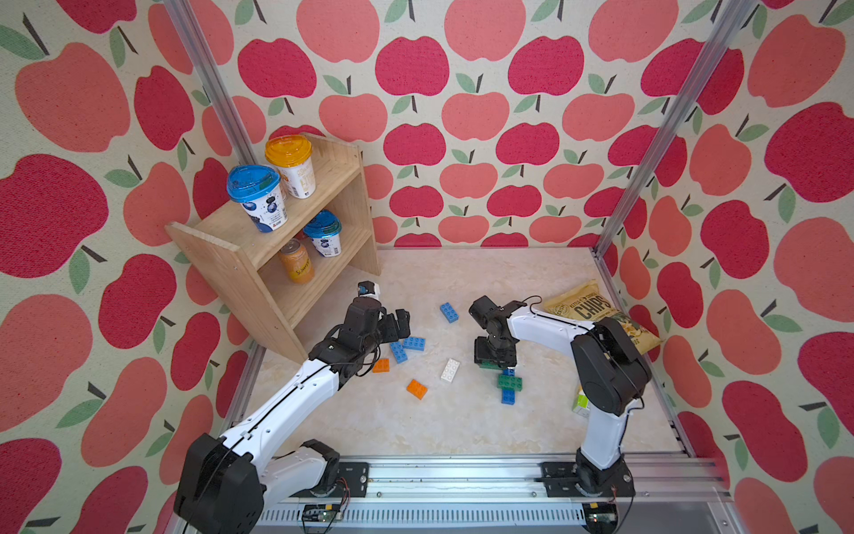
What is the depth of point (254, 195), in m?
0.589
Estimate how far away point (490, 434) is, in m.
0.825
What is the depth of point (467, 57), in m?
0.807
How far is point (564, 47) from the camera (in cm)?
79.4
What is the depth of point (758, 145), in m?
0.668
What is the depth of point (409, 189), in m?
1.077
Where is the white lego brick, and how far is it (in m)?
(449, 374), 0.904 m
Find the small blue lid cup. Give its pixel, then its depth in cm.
(324, 229), 84.9 cm
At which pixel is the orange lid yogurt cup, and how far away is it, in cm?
(291, 152), 66.3 cm
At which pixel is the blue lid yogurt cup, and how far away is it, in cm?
(261, 194), 59.7 cm
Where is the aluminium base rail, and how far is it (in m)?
(493, 491), 0.743 m
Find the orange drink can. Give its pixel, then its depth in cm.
(297, 263), 79.9 cm
